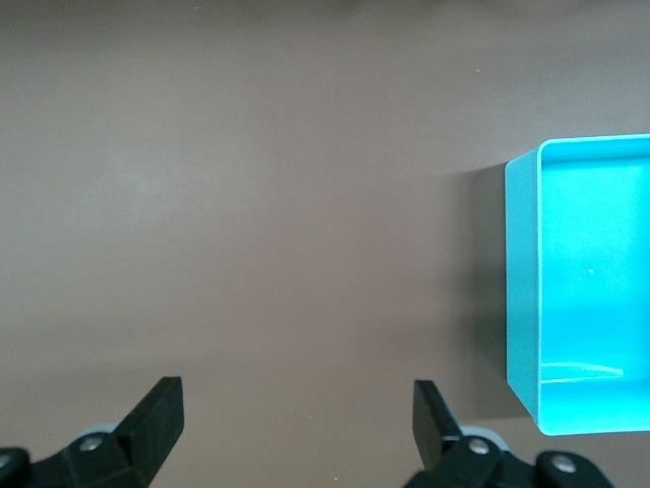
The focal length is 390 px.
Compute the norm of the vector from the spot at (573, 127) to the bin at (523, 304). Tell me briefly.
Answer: About 23.9 centimeters, straight-line.
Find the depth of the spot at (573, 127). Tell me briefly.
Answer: Looks like 49.9 centimeters.
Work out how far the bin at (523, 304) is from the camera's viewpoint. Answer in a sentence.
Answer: The depth is 46.1 centimeters.
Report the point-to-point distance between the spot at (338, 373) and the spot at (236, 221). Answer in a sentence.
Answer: I'd say 24.5 centimeters.
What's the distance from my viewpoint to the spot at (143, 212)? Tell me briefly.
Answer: Looks like 51.5 centimeters.
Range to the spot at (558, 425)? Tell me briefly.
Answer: Maybe 43.3 centimeters.
